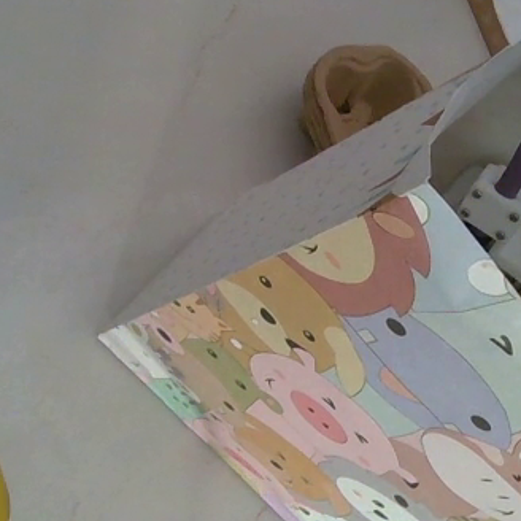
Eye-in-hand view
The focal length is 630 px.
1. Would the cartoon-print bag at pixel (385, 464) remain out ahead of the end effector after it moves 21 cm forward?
No
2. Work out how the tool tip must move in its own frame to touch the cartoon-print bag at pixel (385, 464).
Move 33 mm to the right, 107 mm down and 110 mm forward.
